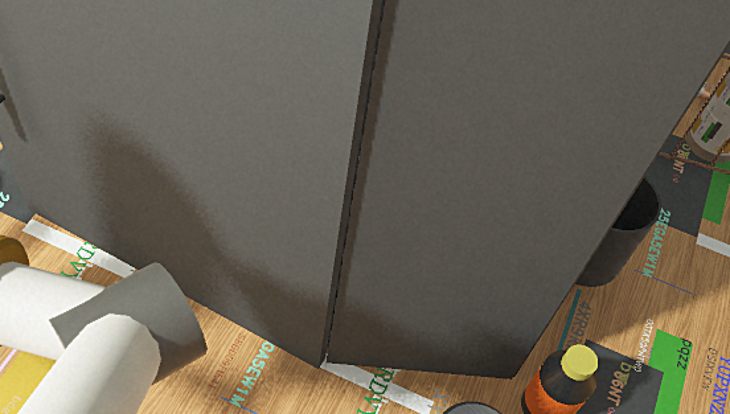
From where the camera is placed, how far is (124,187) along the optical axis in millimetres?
735

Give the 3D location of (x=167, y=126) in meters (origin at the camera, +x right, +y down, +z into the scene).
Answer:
(-0.153, -0.062, 0.626)

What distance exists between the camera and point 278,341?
2.679ft

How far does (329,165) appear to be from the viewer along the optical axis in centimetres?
55.9

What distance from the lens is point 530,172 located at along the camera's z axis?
0.561m

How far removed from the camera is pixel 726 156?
1.039 m

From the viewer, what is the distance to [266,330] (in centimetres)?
81.0

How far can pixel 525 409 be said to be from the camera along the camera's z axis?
2.658ft

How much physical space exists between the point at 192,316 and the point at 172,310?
1.0 centimetres

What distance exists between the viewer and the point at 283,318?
0.770 meters

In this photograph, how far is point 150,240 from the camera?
2.596 ft

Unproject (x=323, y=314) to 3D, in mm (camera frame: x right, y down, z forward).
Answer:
(-38, 96, 724)

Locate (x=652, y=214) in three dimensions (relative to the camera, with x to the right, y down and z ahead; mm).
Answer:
(306, 9, 863)
